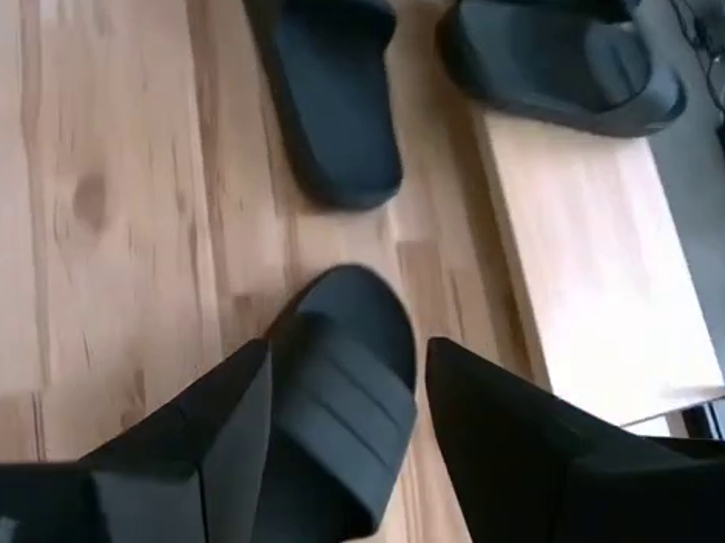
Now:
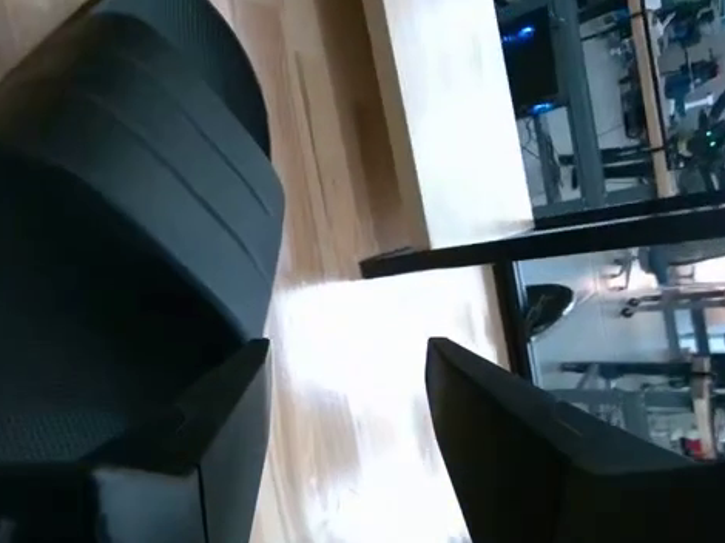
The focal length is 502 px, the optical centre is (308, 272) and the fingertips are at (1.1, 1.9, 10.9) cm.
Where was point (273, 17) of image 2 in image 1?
[431, 249]
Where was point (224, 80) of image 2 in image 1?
[383, 331]
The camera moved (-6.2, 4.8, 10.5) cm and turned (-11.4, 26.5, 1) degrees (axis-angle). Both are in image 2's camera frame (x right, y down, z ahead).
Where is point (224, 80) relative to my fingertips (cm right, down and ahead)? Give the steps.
Same point in image 1: (383, 331)
Lens distortion: small
Without the rotation = (383, 331) rotated by (11.4, -26.5, -1) degrees = (144, 230)
Parallax in y = 230 − 80 = 150 px
Pixels from centre = 230 − 272 = -42 px
Depth = (focal length × move down − pixels from centre × move ahead) ÷ parallax = (502 × 4.8 − (-42) × 10.5) ÷ 150 = (2409.6 − (-441)) ÷ 150 = 2850.6 ÷ 150 = 19.0 cm
Right of the camera = (x − centre x) × depth ÷ focal length = (224 − 308) × 19.0 ÷ 502 = -3.2 cm
Down from the camera = (y − centre y) × depth ÷ focal length = (80 − 272) × 19.0 ÷ 502 = -7.3 cm
From the fingertips = (right, down, depth) − fingertips = (-3.2, -7.3, 19.0) − (1.1, 1.9, 10.9) = (-4.3, -9.2, 8.1) cm
Between the fingers? no
